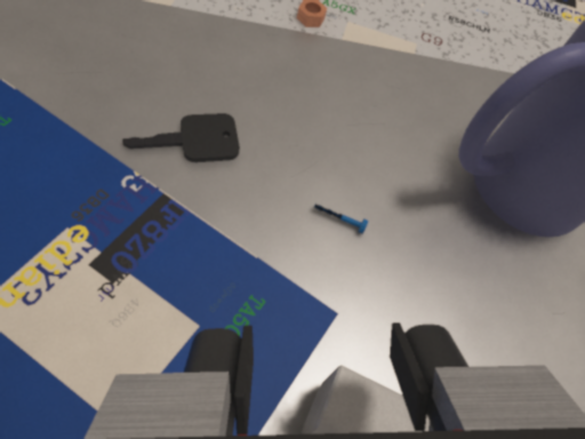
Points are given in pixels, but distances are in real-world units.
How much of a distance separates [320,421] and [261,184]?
4.73 inches

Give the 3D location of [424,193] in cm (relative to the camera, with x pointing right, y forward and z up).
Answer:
(6.9, 25.6, 1.3)

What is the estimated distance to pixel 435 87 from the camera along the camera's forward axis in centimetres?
29.8

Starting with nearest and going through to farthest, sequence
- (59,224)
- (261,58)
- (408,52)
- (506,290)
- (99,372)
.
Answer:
(99,372)
(59,224)
(506,290)
(261,58)
(408,52)

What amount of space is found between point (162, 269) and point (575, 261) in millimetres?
204

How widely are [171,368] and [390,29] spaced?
253mm

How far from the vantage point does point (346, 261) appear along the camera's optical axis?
22.9 centimetres

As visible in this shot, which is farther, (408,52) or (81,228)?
(408,52)

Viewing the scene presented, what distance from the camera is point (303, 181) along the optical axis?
248 millimetres

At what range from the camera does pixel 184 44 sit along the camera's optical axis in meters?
0.282

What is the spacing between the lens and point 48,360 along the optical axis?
0.169 meters

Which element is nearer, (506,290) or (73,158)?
(73,158)

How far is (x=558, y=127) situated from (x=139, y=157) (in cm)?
19.0

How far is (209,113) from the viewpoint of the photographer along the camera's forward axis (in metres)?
0.260

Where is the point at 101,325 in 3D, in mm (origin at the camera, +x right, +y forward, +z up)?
(-70, 178, -38)

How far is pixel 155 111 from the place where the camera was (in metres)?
0.255

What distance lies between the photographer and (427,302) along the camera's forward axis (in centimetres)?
22.5
